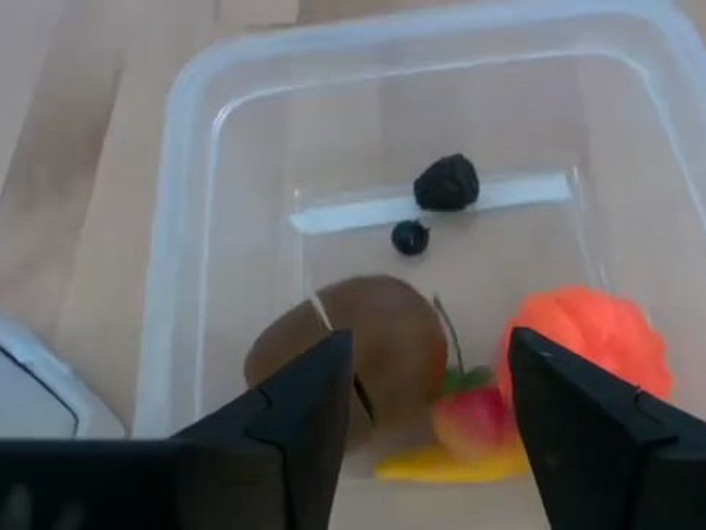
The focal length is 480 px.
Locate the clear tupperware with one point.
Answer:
(203, 221)

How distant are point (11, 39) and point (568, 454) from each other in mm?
351

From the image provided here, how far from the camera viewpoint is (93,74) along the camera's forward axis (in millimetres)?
267

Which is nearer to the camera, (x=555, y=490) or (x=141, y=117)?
(x=555, y=490)

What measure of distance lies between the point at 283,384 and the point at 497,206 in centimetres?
15.0

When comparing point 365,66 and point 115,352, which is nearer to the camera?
point 115,352

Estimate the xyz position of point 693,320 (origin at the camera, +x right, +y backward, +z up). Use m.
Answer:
(0.129, -0.169, -0.021)

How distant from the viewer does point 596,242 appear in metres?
0.187

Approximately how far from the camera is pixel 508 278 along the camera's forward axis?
0.187 meters

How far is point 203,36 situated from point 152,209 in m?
0.110

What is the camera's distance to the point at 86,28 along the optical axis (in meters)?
0.283

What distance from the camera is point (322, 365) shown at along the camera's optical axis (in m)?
0.083

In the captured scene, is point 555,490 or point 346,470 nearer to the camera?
point 555,490

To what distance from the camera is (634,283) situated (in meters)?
0.178

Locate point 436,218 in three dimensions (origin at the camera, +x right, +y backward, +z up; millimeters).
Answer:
(36, -202, 20)

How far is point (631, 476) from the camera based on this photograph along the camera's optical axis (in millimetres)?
58

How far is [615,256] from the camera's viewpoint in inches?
7.22

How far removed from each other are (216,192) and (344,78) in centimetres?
8.5
